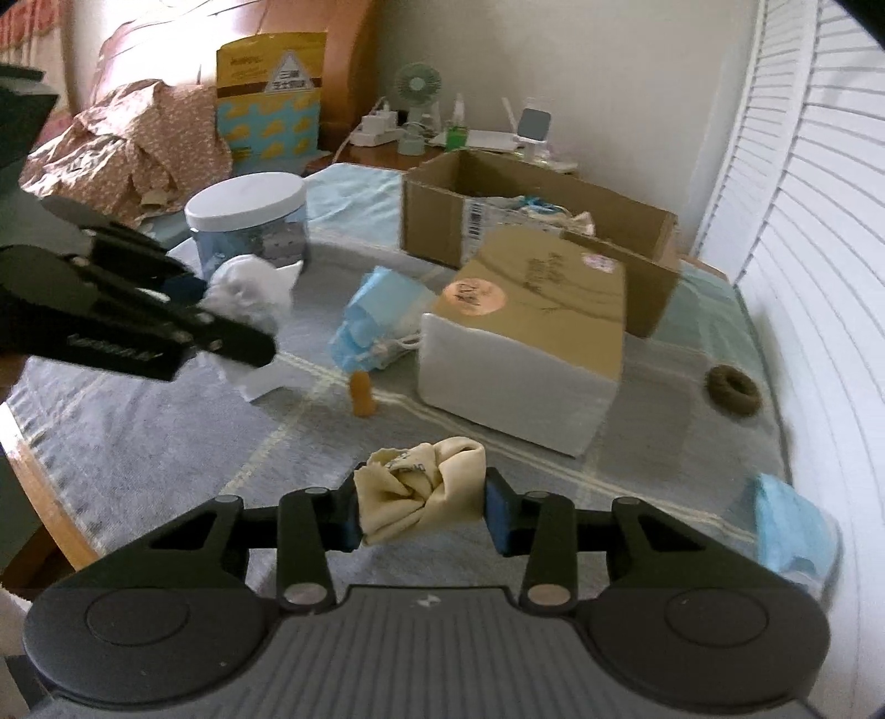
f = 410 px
(1) What would you say the width of the cardboard box at pixel column 524, row 338 is?
1. 0.552 metres
2. 0.302 metres
3. 0.165 metres
4. 0.090 metres
Solution: 4
(2) Can you measure the brown scrunchie at pixel column 733, row 390 to the knotted cream cloth at pixel column 425, row 488?
1. 0.433 metres
2. 0.113 metres
3. 0.221 metres
Solution: 3
(3) Give me the range from the camera to the brown scrunchie.
1. 0.216 metres
2. 0.105 metres
Solution: 1
